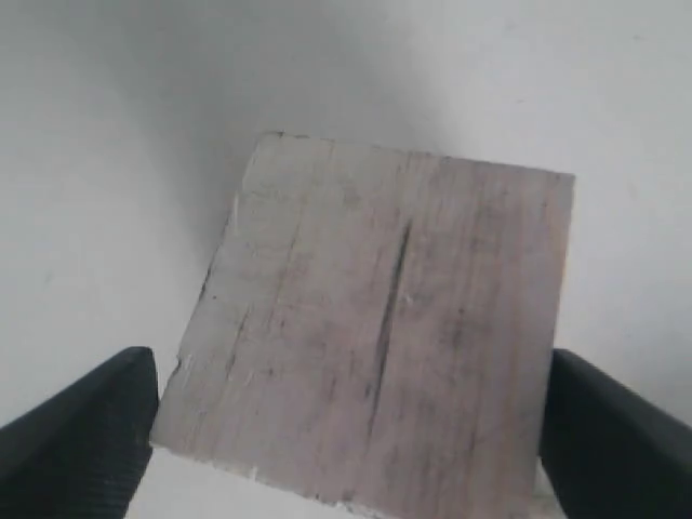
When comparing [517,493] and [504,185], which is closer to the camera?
[517,493]

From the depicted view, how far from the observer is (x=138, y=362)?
108 mm

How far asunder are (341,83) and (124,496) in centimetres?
16.5

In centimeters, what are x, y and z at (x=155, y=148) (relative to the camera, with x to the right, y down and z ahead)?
(-7.3, -3.4, 20.5)

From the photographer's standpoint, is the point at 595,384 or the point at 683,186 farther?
the point at 683,186

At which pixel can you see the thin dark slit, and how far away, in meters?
(391, 293), 0.115 meters

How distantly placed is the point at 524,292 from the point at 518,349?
0.040ft

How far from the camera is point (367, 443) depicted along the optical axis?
0.105 metres

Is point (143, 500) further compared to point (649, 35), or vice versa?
point (649, 35)

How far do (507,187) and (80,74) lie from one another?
0.170 m

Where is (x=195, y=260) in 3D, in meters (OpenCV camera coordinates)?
(-0.056, 0.008, 0.202)

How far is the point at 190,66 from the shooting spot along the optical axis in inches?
8.31

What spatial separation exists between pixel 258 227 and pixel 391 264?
3.2cm

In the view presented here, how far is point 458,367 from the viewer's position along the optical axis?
108 mm

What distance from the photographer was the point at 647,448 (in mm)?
80

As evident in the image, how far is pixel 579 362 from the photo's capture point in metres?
0.109

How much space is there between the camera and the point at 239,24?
215 mm

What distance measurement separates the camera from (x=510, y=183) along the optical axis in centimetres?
12.1
